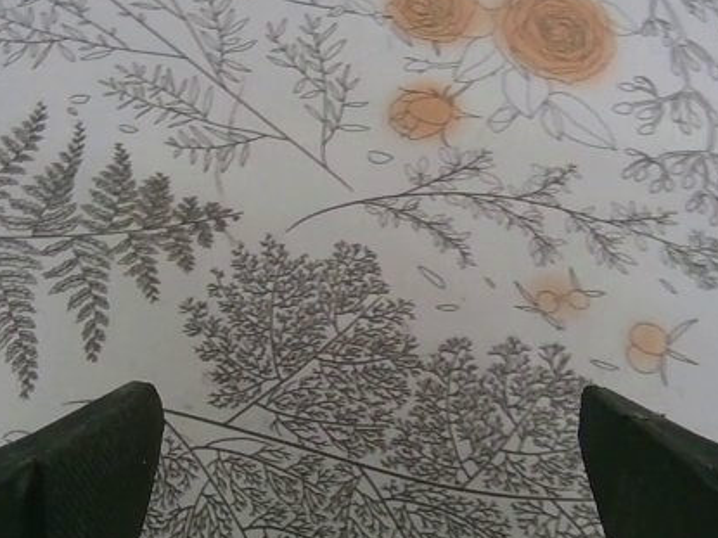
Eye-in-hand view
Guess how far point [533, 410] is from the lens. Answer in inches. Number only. 7.0
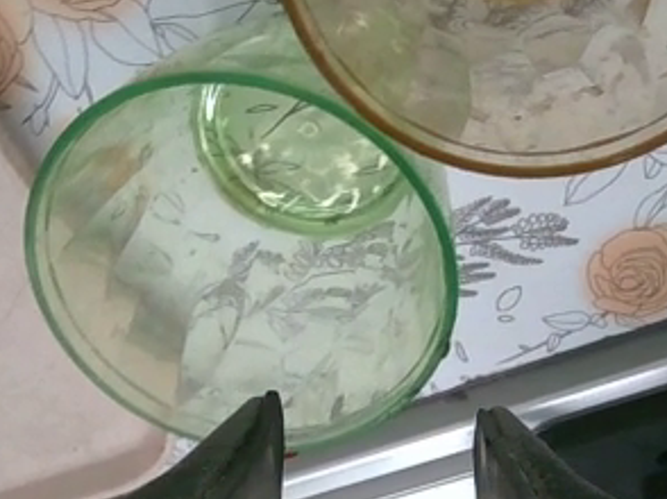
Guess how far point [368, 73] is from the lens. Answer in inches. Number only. 5.5
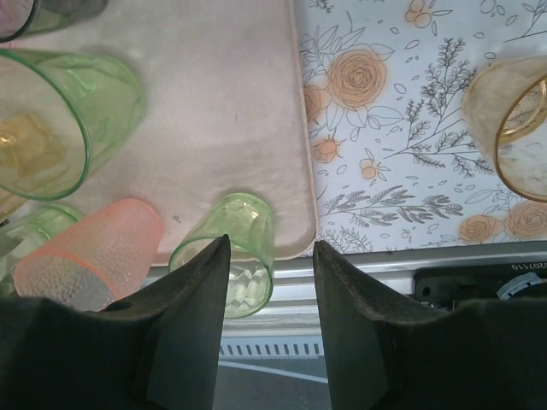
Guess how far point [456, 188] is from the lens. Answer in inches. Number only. 10.2
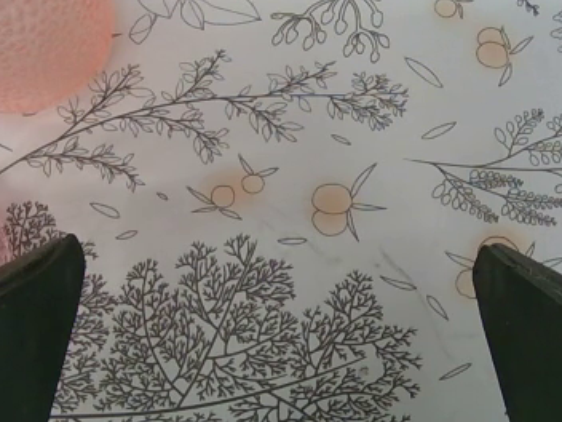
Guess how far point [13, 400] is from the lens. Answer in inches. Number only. 4.5
